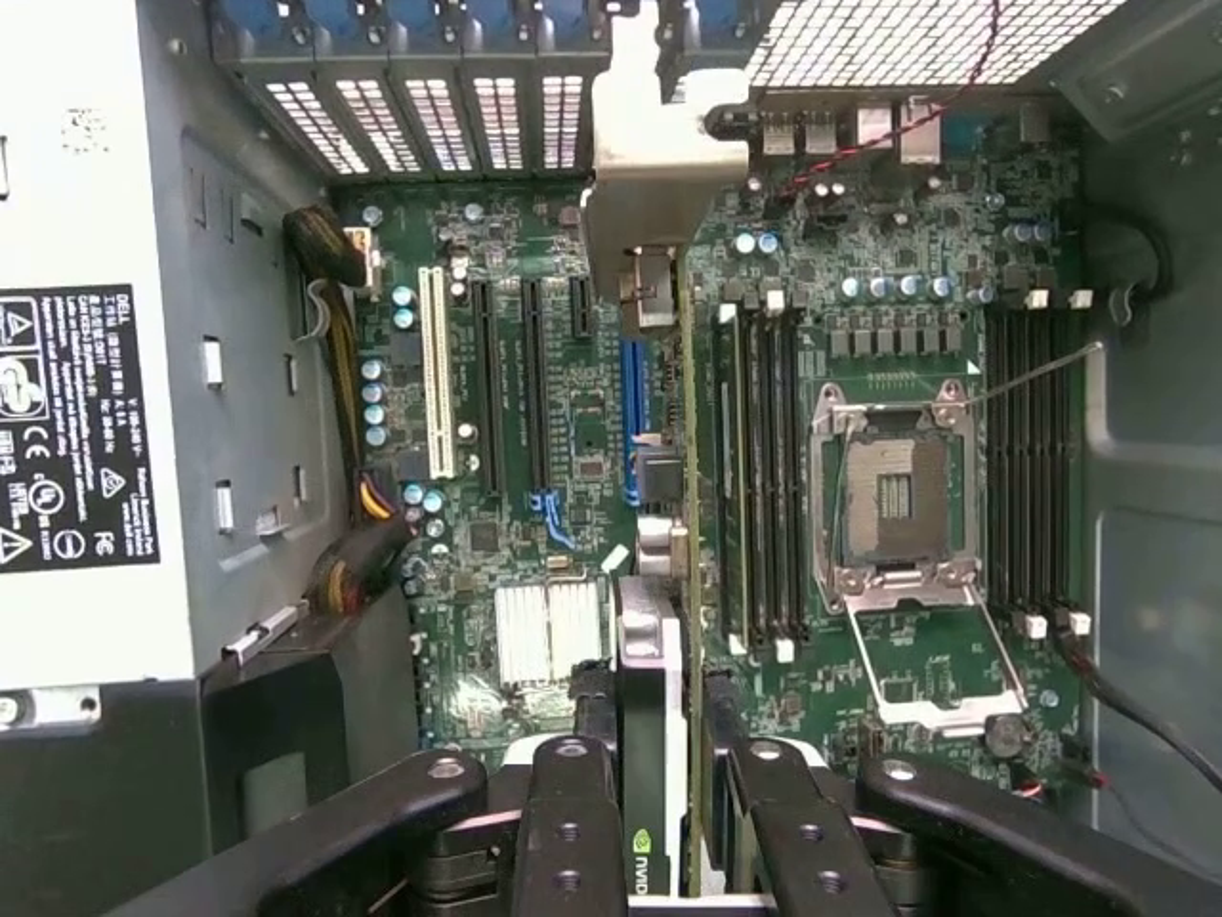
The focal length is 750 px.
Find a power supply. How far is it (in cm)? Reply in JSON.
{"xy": [94, 384], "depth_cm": 16.9}
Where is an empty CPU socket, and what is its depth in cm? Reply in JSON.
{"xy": [898, 488], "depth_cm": 33.3}
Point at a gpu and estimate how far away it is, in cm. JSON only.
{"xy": [653, 822], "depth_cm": 12.9}
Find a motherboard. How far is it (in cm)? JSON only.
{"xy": [508, 574], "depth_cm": 32.4}
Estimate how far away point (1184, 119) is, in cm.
25.8
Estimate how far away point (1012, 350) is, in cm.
32.9
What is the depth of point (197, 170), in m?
0.192
